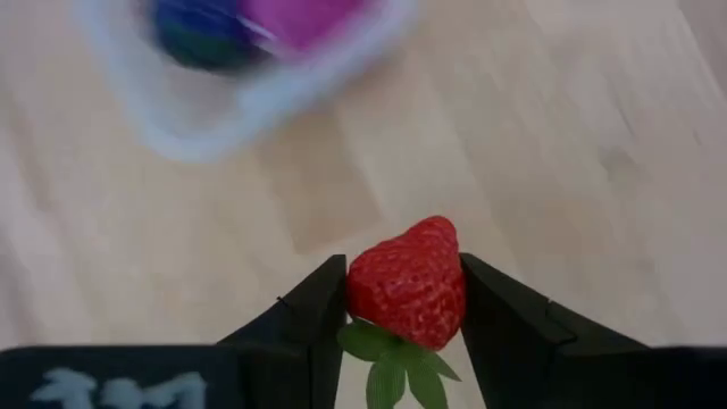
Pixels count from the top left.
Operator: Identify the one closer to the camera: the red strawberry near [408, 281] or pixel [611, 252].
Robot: The red strawberry near [408, 281]
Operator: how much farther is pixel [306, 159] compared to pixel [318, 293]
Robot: Around 10 cm
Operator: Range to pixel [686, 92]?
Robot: Around 14 cm
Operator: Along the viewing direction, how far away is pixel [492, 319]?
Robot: Around 8 cm
